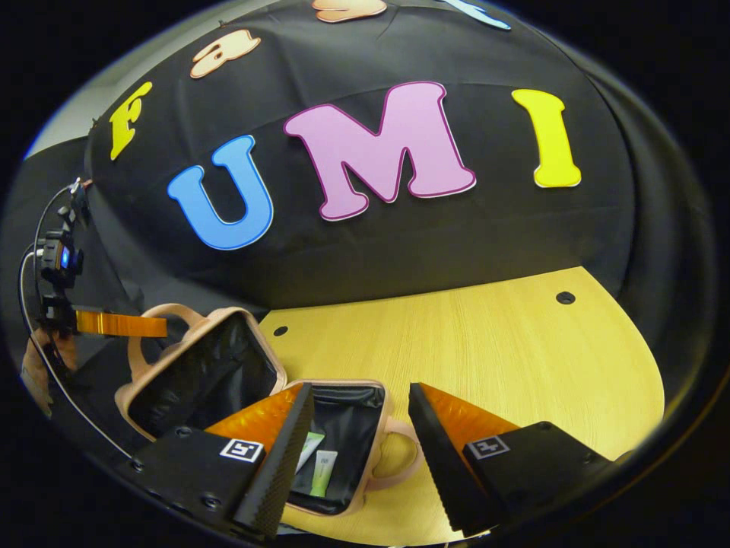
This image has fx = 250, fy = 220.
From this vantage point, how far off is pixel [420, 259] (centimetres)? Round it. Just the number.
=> 62
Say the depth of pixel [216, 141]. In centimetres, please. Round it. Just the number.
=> 44
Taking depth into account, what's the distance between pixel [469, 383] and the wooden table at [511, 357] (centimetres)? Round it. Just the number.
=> 11
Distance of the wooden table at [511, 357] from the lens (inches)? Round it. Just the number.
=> 16
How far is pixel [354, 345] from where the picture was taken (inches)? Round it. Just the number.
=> 24
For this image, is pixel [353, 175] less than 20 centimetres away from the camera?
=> No.
